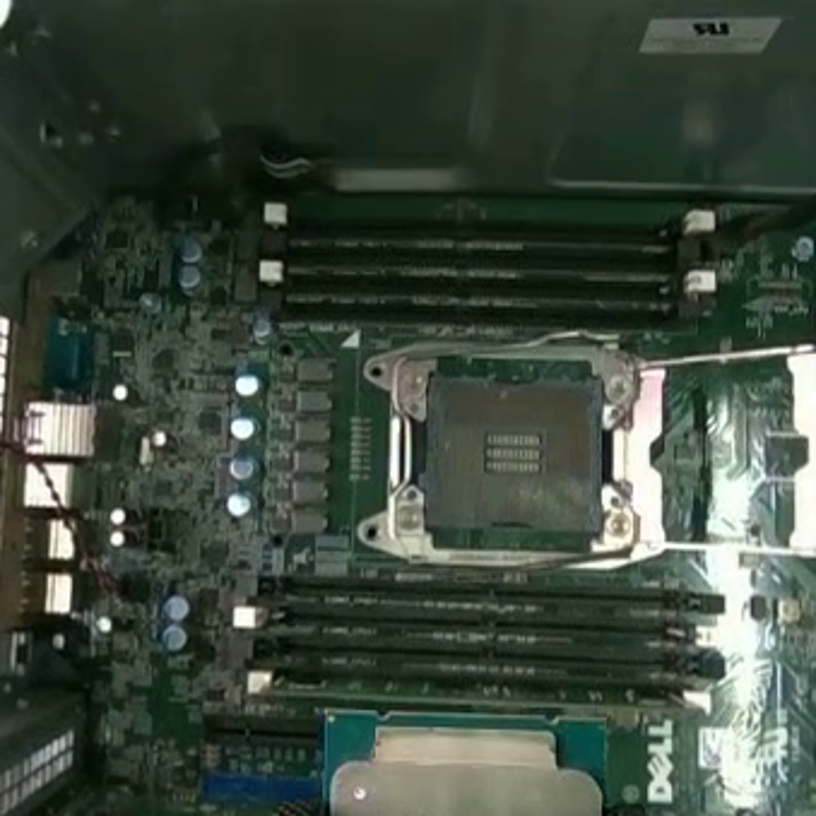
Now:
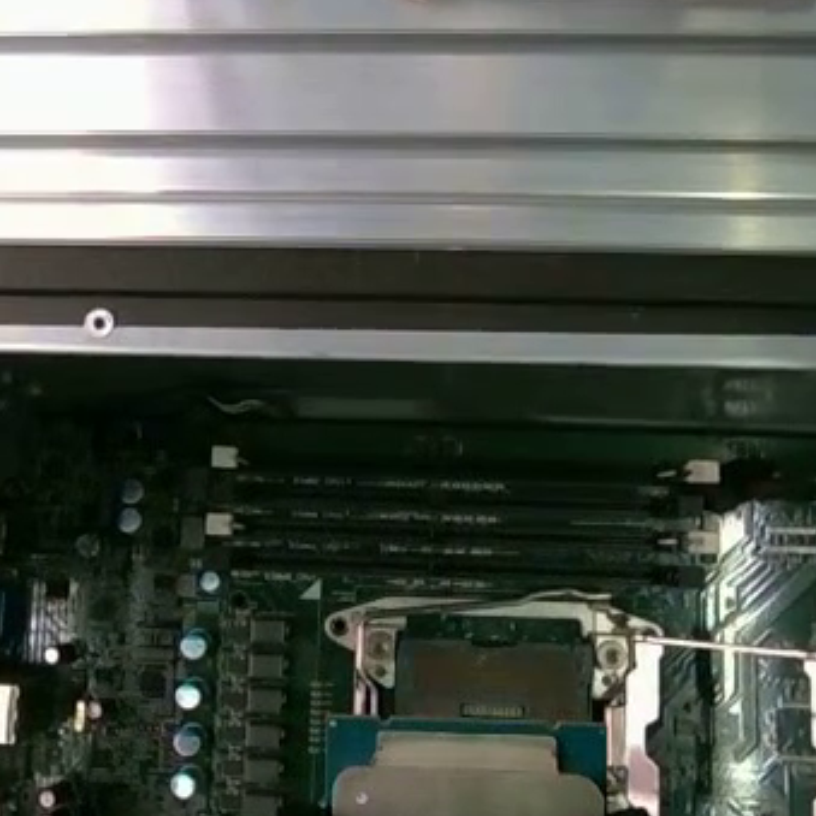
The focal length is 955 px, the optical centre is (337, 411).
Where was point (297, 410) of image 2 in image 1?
[337, 184]
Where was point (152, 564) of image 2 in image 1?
[209, 319]
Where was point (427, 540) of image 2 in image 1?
[454, 291]
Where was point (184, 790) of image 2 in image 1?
[239, 508]
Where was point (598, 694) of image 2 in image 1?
[607, 425]
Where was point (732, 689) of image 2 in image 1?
[726, 420]
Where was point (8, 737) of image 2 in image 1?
[86, 452]
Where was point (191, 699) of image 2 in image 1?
[245, 430]
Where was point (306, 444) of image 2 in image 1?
[346, 210]
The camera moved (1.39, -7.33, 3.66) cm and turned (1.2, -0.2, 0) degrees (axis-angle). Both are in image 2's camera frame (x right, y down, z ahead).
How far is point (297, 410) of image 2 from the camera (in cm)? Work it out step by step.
Same point in image 1: (337, 184)
Lens distortion: small
With the camera's turn undone = (337, 184) rotated by (-1.2, 0.2, 0) degrees = (340, 205)
Parallax in y = 205 − 410 = -205 px
Pixels from centre = 205 − 411 = -206 px
Depth = (focal length × move down − pixels from centre × move ahead) / parallax = (955 × (-7.33) − (-206) × 3.66) / (-205) = (-7000.15 − (-753.96)) / (-205) = -6246.19 / (-205) = 30.5 cm
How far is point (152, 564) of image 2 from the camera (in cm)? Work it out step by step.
Same point in image 1: (209, 319)
Lens distortion: small
With the camera's turn undone = (209, 319) rotated by (-1.2, 0.2, 0) degrees = (213, 339)
Parallax in y = 339 − 564 = -225 px
Pixels from centre = 339 − 411 = -72 px
Depth = (focal length × move down − pixels from centre × move ahead) / parallax = (955 × (-7.33) − (-72) × 3.66) / (-225) = (-7000.15 − (-263.52)) / (-225) = -6736.63 / (-225) = 29.9 cm
